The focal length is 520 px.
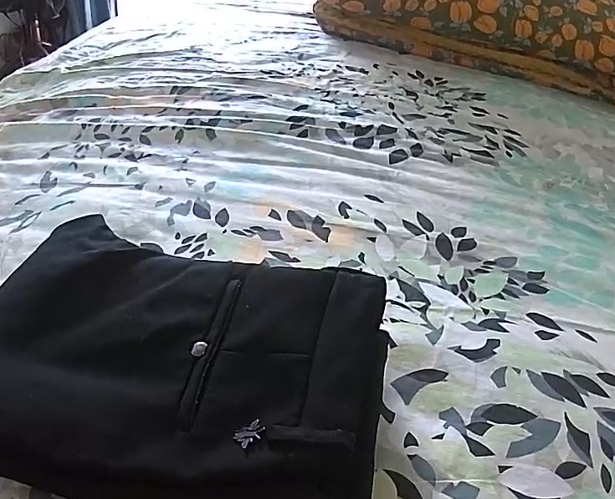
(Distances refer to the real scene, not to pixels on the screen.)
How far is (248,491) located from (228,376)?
3.02 inches

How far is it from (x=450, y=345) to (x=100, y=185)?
0.450m

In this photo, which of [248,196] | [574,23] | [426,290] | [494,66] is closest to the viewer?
[426,290]

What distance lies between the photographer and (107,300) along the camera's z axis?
1.239 ft

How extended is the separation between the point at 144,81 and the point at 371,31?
1.823 feet

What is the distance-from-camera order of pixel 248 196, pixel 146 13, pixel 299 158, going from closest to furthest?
pixel 248 196 → pixel 299 158 → pixel 146 13

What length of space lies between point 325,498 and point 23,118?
2.739 feet

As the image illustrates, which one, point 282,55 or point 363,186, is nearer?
point 363,186

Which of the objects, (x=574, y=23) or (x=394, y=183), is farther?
(x=574, y=23)

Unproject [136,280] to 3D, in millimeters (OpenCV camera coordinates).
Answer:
(-134, 20, 393)

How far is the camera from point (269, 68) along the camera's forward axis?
977mm

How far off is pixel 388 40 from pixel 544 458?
1069 mm

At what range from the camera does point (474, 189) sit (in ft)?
2.211

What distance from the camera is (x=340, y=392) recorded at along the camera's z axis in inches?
11.75

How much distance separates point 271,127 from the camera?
0.751 m

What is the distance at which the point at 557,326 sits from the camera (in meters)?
0.461

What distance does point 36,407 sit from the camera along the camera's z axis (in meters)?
0.302

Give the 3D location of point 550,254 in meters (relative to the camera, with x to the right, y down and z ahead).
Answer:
(0.284, -0.006, 0.566)

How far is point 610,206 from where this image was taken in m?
0.694

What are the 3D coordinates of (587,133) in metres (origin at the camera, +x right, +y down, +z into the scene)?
(0.553, -0.269, 0.928)

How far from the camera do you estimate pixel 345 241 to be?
53.9cm

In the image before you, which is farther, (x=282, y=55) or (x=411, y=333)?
(x=282, y=55)

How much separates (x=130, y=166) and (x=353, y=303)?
41.7 cm
